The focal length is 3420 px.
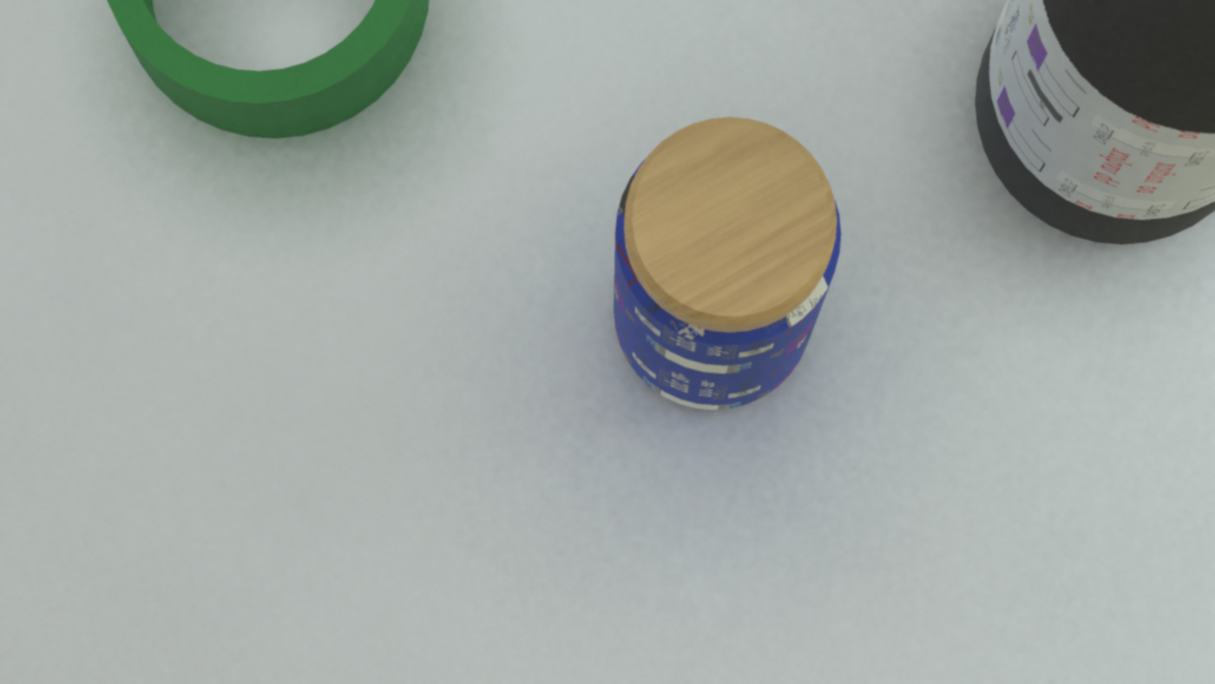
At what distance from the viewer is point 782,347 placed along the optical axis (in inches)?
36.85

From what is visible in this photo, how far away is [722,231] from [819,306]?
0.054 m

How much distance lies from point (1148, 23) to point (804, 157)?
11.3cm

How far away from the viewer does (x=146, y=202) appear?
1.041 metres

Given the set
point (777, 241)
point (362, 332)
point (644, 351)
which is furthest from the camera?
point (362, 332)

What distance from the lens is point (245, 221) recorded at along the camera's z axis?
104.0 centimetres

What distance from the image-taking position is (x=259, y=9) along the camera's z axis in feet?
3.445

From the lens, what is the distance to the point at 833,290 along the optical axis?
1.037 metres

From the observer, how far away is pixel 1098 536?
1.025 meters

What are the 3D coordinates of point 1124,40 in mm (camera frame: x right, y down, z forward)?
(127, -74, 837)

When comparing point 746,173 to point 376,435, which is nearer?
point 746,173

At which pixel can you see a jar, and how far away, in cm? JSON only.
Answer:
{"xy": [723, 261], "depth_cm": 88.6}

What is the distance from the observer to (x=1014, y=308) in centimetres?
103.6

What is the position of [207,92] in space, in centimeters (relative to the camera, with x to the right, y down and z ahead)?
(-11.7, -7.3, 99.7)

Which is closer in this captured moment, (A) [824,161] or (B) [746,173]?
(B) [746,173]

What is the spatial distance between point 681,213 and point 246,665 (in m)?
0.224

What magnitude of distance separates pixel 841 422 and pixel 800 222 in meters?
0.154

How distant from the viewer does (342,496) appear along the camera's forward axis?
40.41 inches
